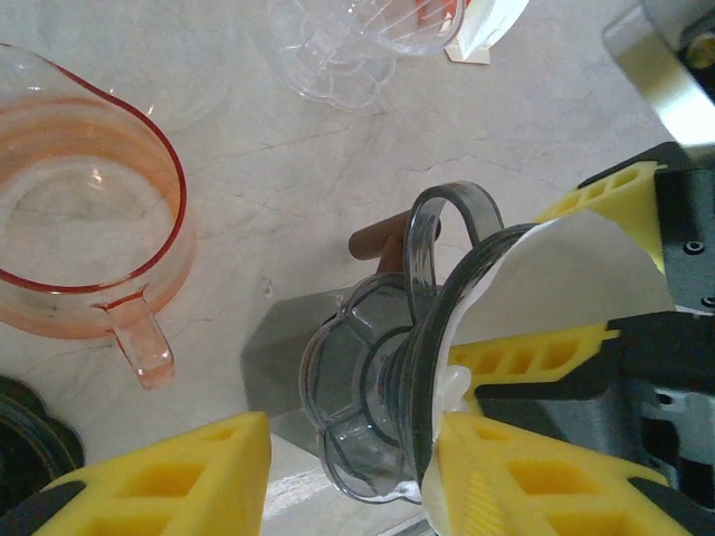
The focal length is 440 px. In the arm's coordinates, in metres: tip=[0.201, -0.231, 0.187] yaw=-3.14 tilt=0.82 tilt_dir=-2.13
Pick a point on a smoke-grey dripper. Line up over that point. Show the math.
Smoke-grey dripper: pixel (369, 391)
Where the gripper would land: (198, 392)
Offset right in the picture: about 0.045 m
Offset up in the picture: about 0.004 m
Picture right, in the arm's axes = (cos(yaw), sin(yaw)) = (cos(-3.14), sin(-3.14)) = (-1.000, -0.002)
Picture up, in the arm's axes = (-sin(yaw), cos(yaw)) = (0.002, -1.000)
Move = offset right * picture right + offset up * picture up = 0.045 * (-1.000, -0.002) + 0.004 * (0.002, -1.000) = (-0.045, -0.004) m
New position = tip + move = (0.201, -0.231) + (-0.045, -0.004) = (0.156, -0.235) m
Distance to move = sqrt((-0.045)^2 + (-0.004)^2) = 0.045 m
Lined up already (within 0.02 m)? 0.045 >= 0.02, so no
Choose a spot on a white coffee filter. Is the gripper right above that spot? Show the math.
White coffee filter: pixel (559, 279)
Where the gripper would land: (198, 392)
Offset right in the picture: about 0.068 m
Offset up in the picture: about 0.039 m
Picture right, in the arm's axes = (cos(yaw), sin(yaw)) = (cos(-3.14), sin(-3.14)) = (-1.000, -0.002)
Picture up, in the arm's axes = (-sin(yaw), cos(yaw)) = (0.002, -1.000)
Move = offset right * picture right + offset up * picture up = 0.068 * (-1.000, -0.002) + 0.039 * (0.002, -1.000) = (-0.068, -0.039) m
New position = tip + move = (0.201, -0.231) + (-0.068, -0.039) = (0.133, -0.270) m
Distance to move = sqrt((-0.068)^2 + (-0.039)^2) = 0.078 m
Lined up (within 0.02 m)? 0.078 >= 0.02, so no
